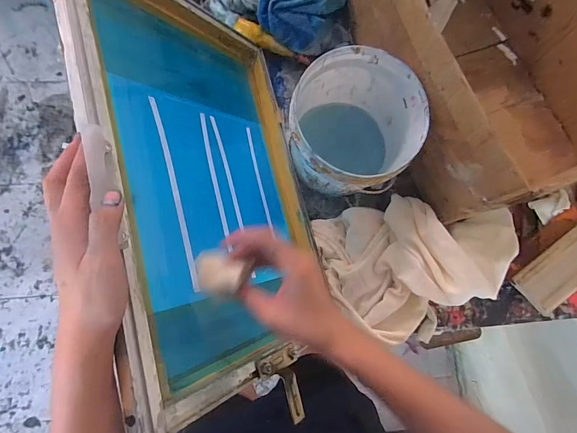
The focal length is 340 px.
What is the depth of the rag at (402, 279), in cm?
62.3
